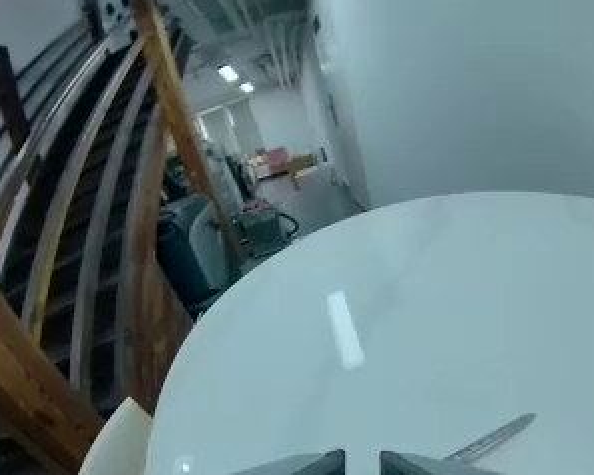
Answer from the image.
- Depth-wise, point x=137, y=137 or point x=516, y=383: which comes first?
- That's point x=516, y=383.
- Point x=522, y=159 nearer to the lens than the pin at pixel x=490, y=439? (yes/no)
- no
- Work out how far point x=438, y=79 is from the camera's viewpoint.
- Approximately 861 mm.
